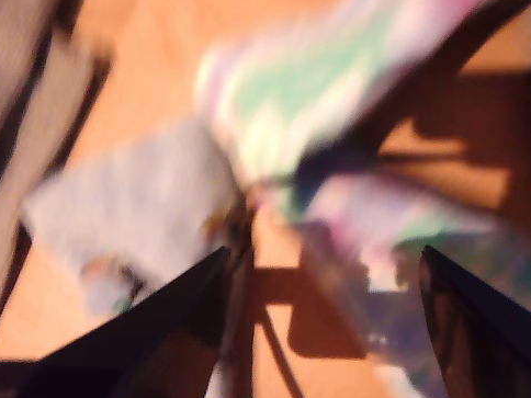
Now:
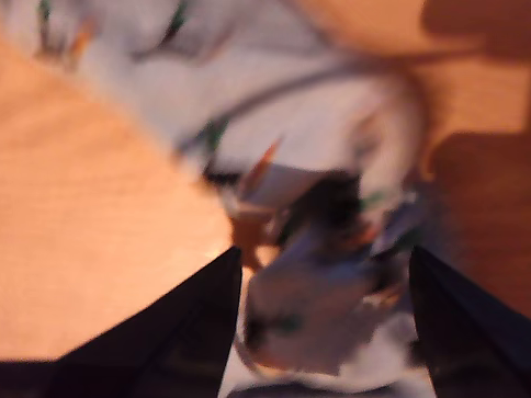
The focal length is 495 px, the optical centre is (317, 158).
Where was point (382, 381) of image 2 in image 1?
out of view
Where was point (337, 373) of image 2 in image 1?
out of view
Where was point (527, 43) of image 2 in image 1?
out of view
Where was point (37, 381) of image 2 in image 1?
on the gripper
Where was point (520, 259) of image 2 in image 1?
out of view
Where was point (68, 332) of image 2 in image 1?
out of view
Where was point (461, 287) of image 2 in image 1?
on the gripper
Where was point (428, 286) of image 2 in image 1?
on the gripper
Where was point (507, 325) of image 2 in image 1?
on the gripper
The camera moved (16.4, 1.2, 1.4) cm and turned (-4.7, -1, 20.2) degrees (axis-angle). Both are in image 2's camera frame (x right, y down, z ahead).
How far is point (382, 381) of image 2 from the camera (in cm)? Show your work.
Same point in image 1: out of view, so can't triangulate
Estimated depth ≈ 15.0 cm
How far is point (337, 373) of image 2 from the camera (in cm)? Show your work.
Same point in image 1: out of view, so can't triangulate
Estimated depth ≈ 14.8 cm
